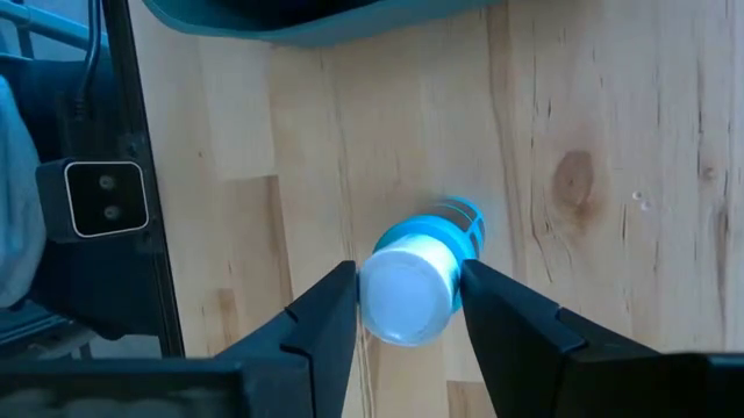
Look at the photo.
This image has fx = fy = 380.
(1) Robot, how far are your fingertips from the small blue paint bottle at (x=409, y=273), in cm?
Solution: 1.5
